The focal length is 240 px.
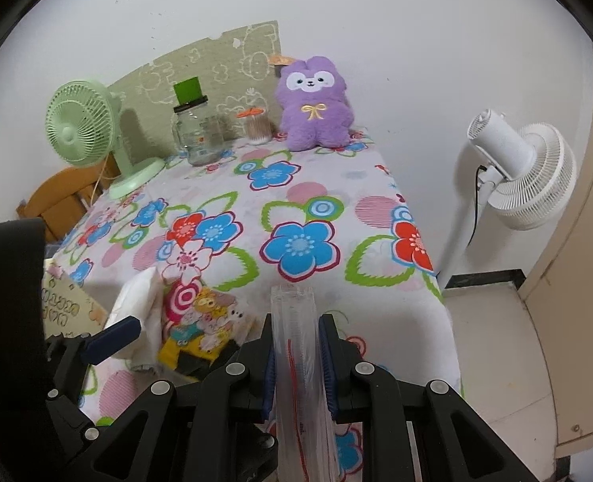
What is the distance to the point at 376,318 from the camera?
17.5 centimetres

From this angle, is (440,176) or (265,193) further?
(440,176)

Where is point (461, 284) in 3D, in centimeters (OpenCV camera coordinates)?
(75.6, 18.3, 92.6)

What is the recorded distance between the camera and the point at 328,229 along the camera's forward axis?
0.259 m

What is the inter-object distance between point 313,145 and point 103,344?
429 mm

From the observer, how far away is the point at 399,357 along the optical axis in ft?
0.488

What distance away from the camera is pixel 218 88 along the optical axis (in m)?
0.478

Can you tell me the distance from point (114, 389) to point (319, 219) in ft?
0.919

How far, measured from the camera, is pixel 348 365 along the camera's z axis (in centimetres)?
7.4

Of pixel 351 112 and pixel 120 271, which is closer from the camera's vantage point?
pixel 120 271

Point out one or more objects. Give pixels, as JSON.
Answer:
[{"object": "clear plastic bag", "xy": [296, 346]}, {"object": "white fan", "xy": [518, 171]}]

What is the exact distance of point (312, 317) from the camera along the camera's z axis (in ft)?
0.328

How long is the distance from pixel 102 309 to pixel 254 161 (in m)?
0.344

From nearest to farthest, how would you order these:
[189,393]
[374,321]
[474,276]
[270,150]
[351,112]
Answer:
[189,393] → [374,321] → [351,112] → [270,150] → [474,276]

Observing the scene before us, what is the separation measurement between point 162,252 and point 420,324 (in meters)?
0.294

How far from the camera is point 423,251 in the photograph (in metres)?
0.219

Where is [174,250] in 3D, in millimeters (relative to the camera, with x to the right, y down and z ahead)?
(-149, 10, 273)

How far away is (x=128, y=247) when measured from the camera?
0.302m
